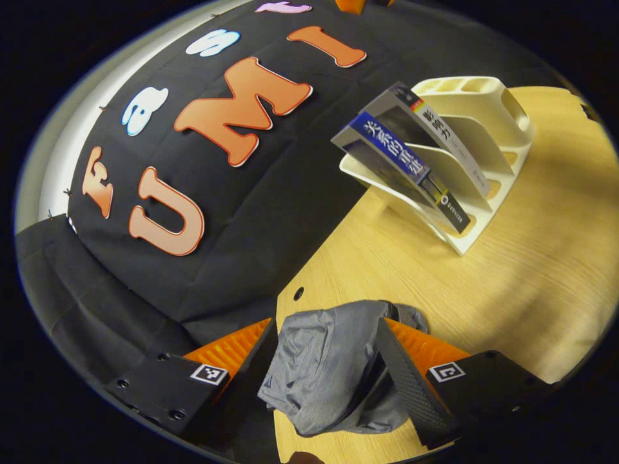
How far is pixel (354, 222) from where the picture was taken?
The camera is separated from pixel (354, 222) by 64.1 cm.
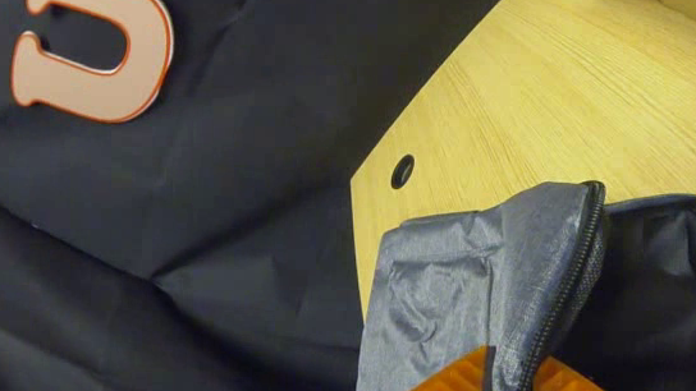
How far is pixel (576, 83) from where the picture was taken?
The camera is separated from pixel (576, 83) by 34.0 cm.
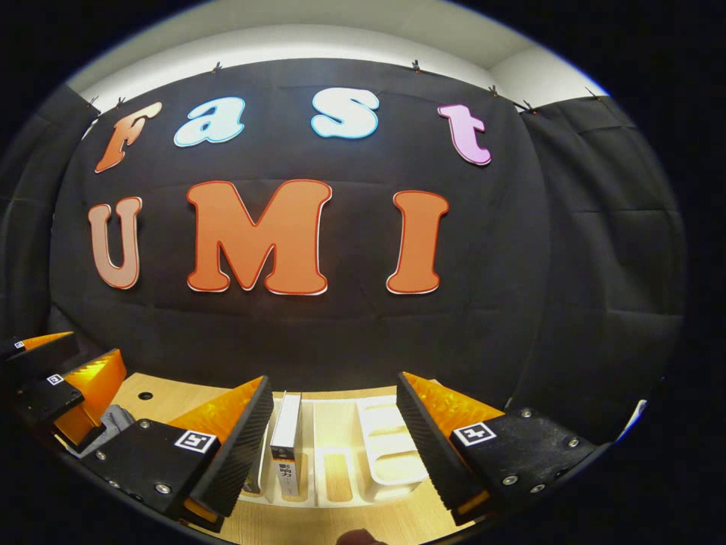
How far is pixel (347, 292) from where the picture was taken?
The camera is separated from pixel (347, 292) by 58.2 cm.
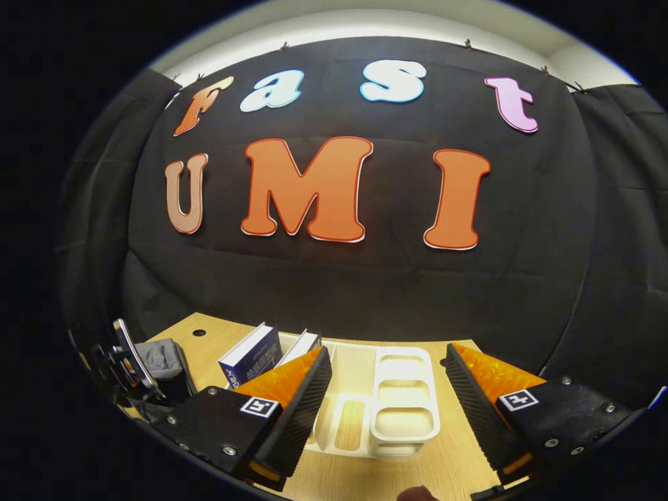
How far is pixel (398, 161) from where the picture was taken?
The camera is separated from pixel (398, 161) by 48.0 cm.
